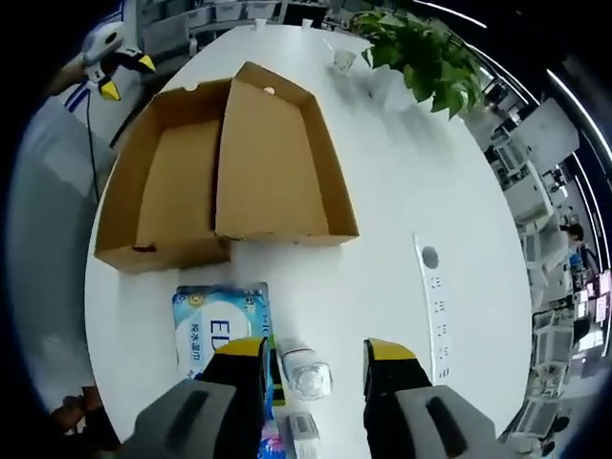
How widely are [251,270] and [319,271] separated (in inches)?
3.38

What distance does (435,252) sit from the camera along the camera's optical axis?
319mm

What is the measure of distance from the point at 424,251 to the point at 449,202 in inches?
6.81

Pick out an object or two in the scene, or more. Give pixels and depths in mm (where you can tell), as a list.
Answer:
- socket strip (435, 306): 286 mm
- box (177, 186): 240 mm
- small clear bottle (306, 375)
- blue pack (222, 331): 152 mm
- tabletop (402, 191): 342 mm

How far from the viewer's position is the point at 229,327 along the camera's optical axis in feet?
0.510

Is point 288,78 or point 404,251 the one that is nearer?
point 404,251

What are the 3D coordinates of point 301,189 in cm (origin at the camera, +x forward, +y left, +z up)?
(26.0, 2.0, 7.4)

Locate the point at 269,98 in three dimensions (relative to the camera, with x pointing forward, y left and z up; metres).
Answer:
(0.268, 0.080, 0.248)

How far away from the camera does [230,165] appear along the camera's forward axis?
17.8cm

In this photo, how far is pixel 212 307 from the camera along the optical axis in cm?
15.8

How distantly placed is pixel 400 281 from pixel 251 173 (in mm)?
249

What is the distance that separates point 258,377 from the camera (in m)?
0.068

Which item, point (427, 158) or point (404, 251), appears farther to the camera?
point (427, 158)

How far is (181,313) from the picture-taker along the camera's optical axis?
14.9 centimetres

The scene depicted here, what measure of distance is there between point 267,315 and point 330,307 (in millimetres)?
84

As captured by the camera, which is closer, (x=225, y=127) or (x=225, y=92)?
(x=225, y=127)

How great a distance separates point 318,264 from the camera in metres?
0.261

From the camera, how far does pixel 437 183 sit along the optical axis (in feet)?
1.271
